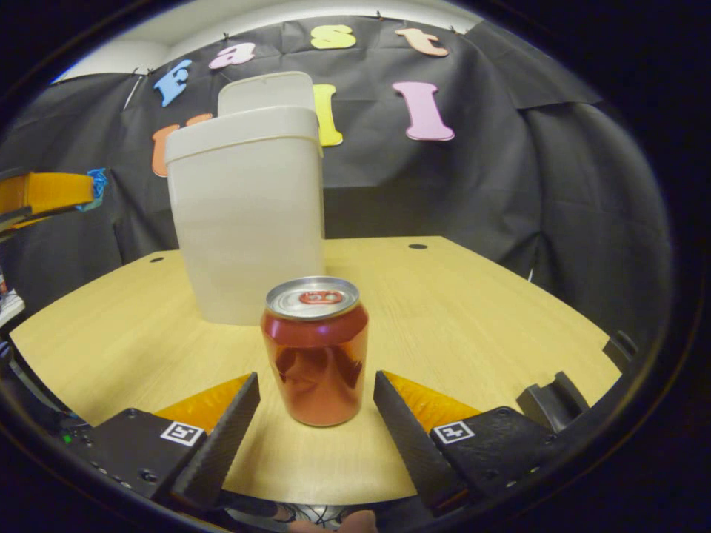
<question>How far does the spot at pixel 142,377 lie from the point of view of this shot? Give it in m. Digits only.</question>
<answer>0.151</answer>
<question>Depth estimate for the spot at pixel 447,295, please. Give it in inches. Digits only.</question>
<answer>14.4</answer>
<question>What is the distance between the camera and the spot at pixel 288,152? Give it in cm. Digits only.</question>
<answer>22.4</answer>
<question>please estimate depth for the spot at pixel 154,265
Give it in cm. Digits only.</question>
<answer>56.4</answer>
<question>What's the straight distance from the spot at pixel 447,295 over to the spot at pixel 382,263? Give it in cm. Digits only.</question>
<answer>20.3</answer>
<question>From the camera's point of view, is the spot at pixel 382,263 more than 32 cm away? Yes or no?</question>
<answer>yes</answer>
